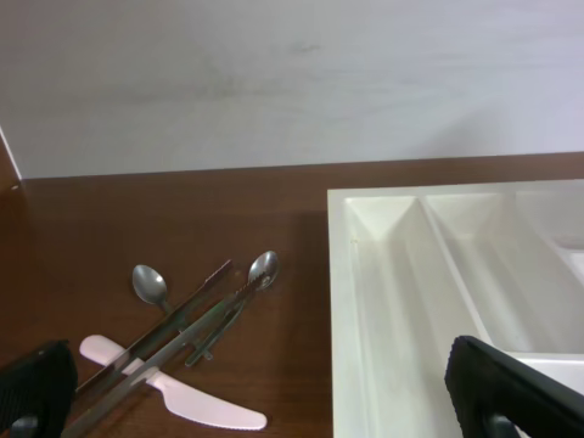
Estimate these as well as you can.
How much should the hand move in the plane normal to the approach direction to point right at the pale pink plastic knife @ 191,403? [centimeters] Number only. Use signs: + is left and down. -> [5.1, 16.3]
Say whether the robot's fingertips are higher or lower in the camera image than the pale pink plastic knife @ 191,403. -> higher
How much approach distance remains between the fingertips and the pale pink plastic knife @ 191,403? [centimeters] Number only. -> 11.9
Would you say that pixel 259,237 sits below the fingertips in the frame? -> no
